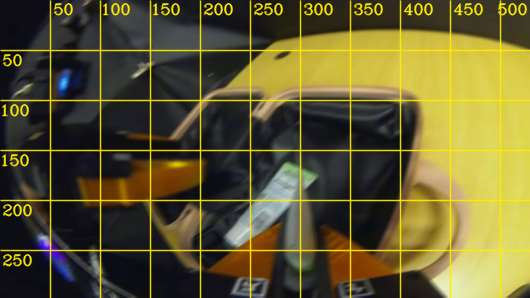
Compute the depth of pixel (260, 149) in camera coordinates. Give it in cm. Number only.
29.3

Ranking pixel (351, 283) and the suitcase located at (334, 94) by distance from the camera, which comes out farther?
suitcase located at (334, 94)

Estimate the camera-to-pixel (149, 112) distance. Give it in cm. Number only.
80.0

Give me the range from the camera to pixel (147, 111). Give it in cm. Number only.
78.6

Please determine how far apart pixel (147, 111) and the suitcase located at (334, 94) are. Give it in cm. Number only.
84.8

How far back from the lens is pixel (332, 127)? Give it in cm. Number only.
27.0

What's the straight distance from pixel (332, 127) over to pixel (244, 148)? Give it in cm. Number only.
13.0

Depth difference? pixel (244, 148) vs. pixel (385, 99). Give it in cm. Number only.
7.8

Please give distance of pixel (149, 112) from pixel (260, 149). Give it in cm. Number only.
75.7

